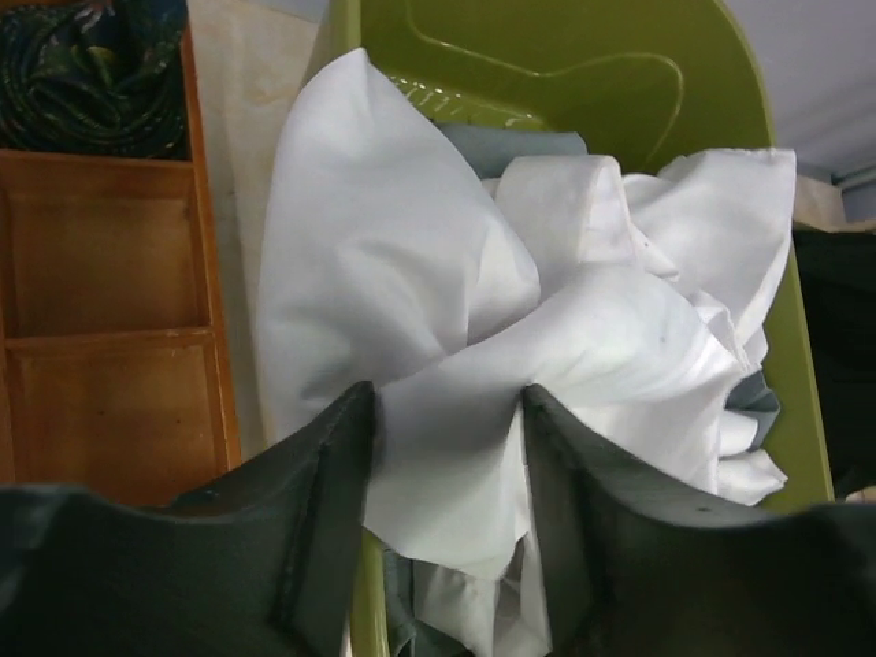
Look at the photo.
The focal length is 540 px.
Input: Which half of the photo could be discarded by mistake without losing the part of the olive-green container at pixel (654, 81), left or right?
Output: left
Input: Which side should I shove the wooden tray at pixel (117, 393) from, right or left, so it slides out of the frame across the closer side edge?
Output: right
